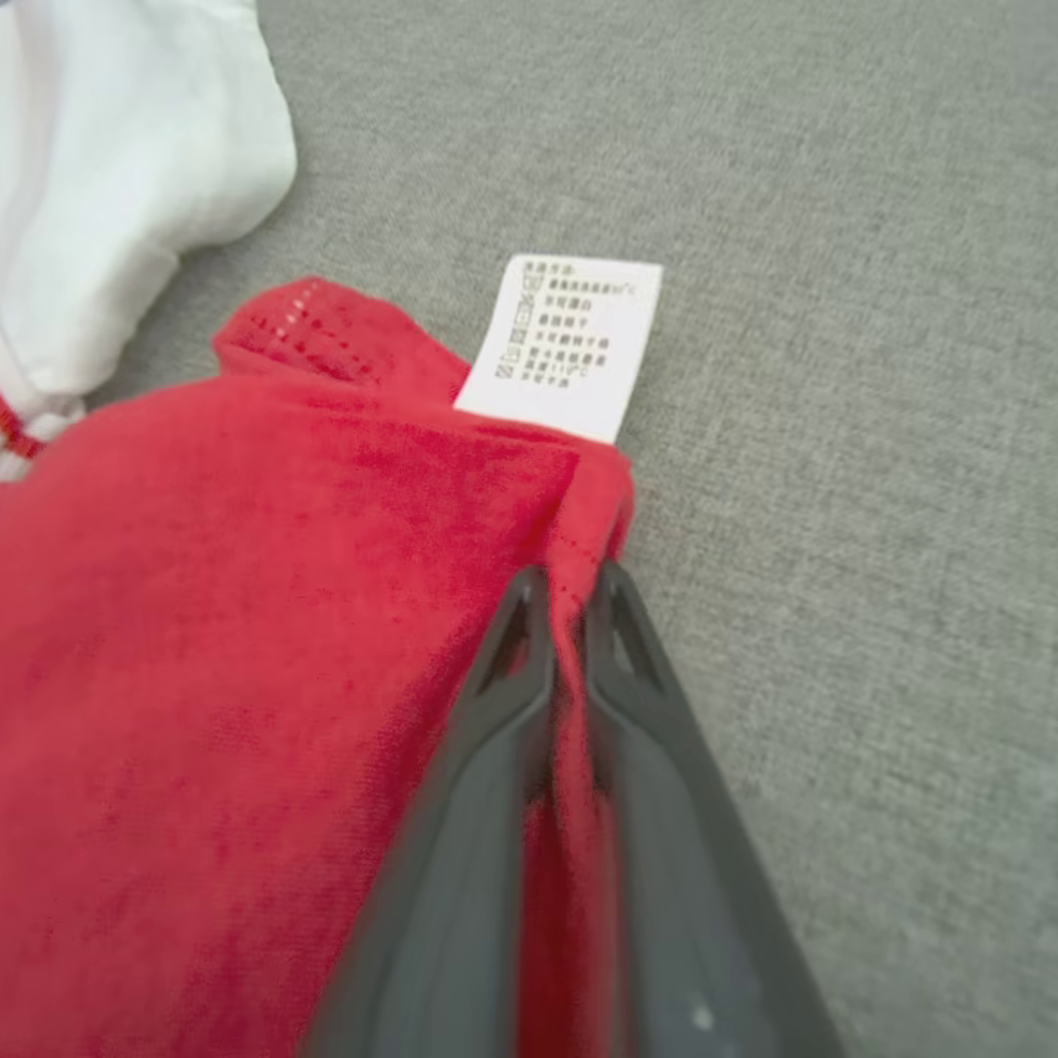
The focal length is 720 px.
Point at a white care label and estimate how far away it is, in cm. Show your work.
Position in the image: (563, 346)
Endpoints: (491, 322), (643, 356)
Span in the image = √((643 − 491)² + (356 − 322)²) = 156 px
Physical span ≈ 2.5 cm
Distance from the camera = focal length × physical span / span in the image = 720 × 2.5 / 156 = 11.5 cm
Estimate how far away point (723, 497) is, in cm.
10.5
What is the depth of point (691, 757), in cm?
6.7
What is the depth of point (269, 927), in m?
0.080
